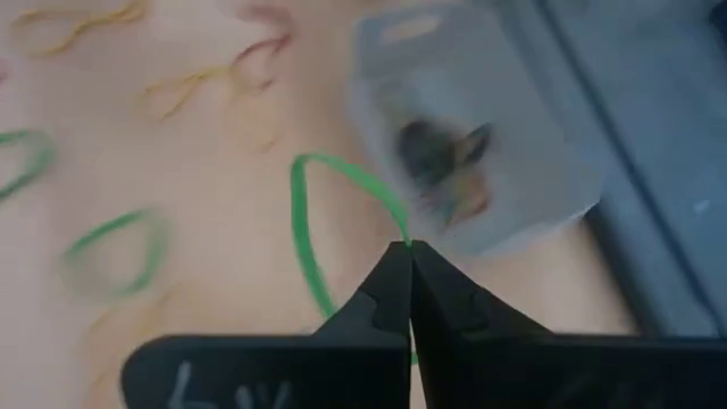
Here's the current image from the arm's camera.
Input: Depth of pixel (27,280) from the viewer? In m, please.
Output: 0.234 meters
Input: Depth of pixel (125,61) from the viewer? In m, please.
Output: 0.294 meters
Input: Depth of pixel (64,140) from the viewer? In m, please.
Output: 0.265 meters
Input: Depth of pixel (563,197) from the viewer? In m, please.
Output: 0.283 meters
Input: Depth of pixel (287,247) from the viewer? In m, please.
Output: 0.284 meters
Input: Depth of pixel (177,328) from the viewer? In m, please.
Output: 0.248 meters
